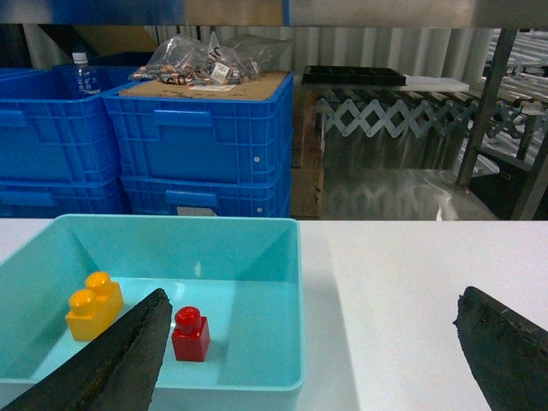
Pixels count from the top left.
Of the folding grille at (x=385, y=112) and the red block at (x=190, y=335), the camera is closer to the red block.
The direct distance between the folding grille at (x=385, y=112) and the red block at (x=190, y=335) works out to 54.4 inches.
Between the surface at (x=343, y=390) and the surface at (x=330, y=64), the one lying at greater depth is the surface at (x=330, y=64).
